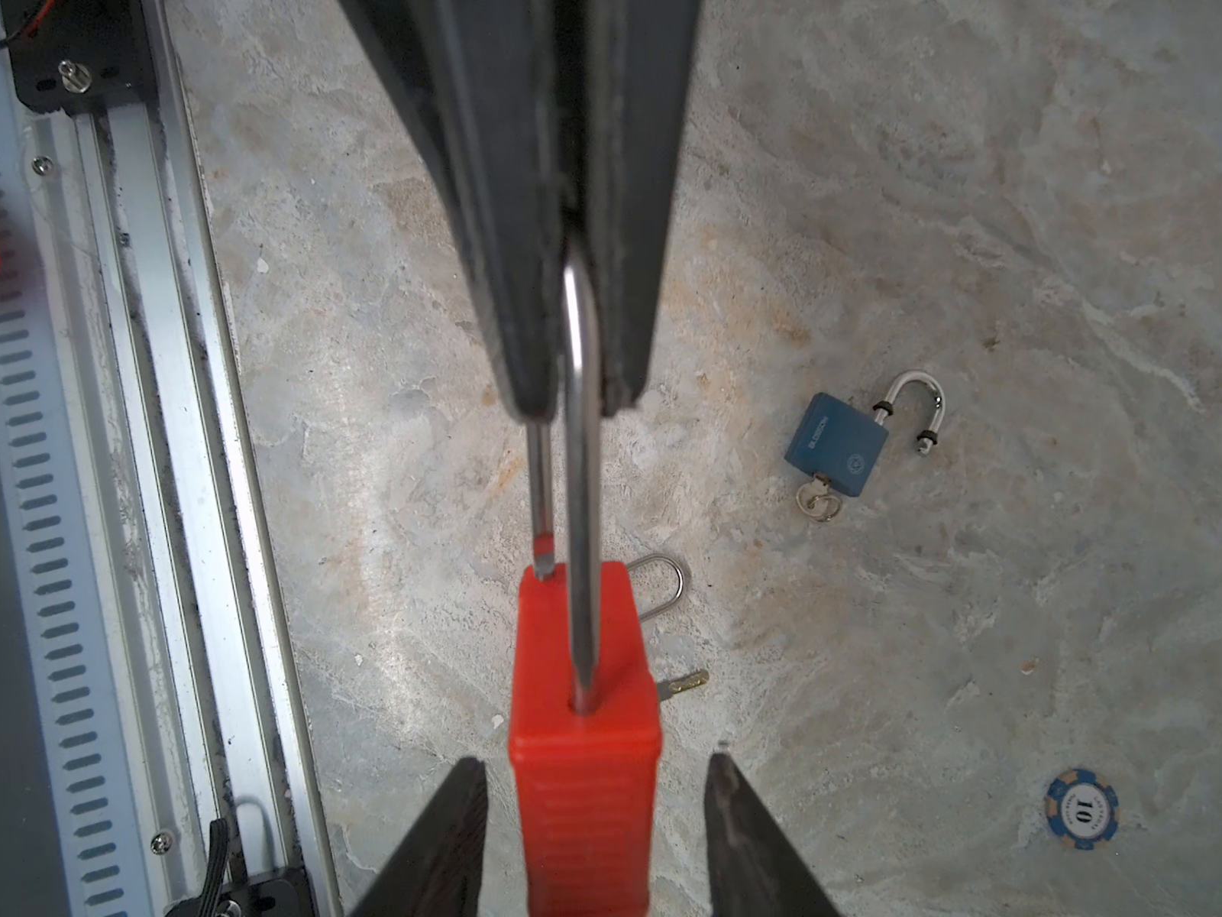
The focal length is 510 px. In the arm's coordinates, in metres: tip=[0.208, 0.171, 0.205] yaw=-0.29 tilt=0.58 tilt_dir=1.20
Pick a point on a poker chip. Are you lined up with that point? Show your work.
Poker chip: pixel (1078, 797)
Spot straight below the gripper: (575, 790)
Error right in the picture ≈ 0.296 m
Error up in the picture ≈ -0.086 m
Picture right, in the arm's axes = (cos(yaw), sin(yaw)) = (cos(-0.29), sin(-0.29)) = (0.958, -0.286)
Picture up, in the arm's axes = (-sin(yaw), cos(yaw)) = (0.286, 0.958)
Move = error right × picture right + error up × picture up = 0.296 × (0.958, -0.286) + (-0.086) × (0.286, 0.958) = (0.259, -0.167) m
Target = tip + move = (0.208, 0.171) + (0.259, -0.167) = (0.467, 0.004) m
Distance to move = √(0.259² + (-0.167)²) = 0.308 m
Lined up (within 0.02 m)? 0.308 ≥ 0.02, so no
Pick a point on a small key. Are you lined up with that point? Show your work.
Small key: pixel (671, 685)
Spot straight below the gripper: (575, 790)
Error right in the picture ≈ 0.065 m
Error up in the picture ≈ -0.028 m, ignoring height (the point only appears above the landing spot because of the viewpoint)
Picture right, in the arm's axes = (cos(yaw), sin(yaw)) = (cos(-0.29), sin(-0.29)) = (0.958, -0.286)
Picture up, in the arm's axes = (-sin(yaw), cos(yaw)) = (0.286, 0.958)
Move = error right × picture right + error up × picture up = 0.065 × (0.958, -0.286) + (-0.028) × (0.286, 0.958) = (0.054, -0.045) m
Target = tip + move = (0.208, 0.171) + (0.054, -0.045) = (0.262, 0.126) m
Distance to move = √(0.054² + (-0.045)²) = 0.070 m
Lined up (within 0.02 m)? 0.070 ≥ 0.02, so no
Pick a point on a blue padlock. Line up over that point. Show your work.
Blue padlock: pixel (834, 450)
Spot straight below the gripper: (575, 790)
Error right in the picture ≈ 0.152 m
Error up in the picture ≈ 0.093 m
Picture right, in the arm's axes = (cos(yaw), sin(yaw)) = (cos(-0.29), sin(-0.29)) = (0.958, -0.286)
Picture up, in the arm's axes = (-sin(yaw), cos(yaw)) = (0.286, 0.958)
Move = error right × picture right + error up × picture up = 0.152 × (0.958, -0.286) + 0.093 × (0.286, 0.958) = (0.172, 0.046) m
Target = tip + move = (0.208, 0.171) + (0.172, 0.046) = (0.380, 0.217) m
Distance to move = √(0.172² + 0.046²) = 0.178 m
Already lined up (within 0.02 m)? 0.178 ≥ 0.02, so no
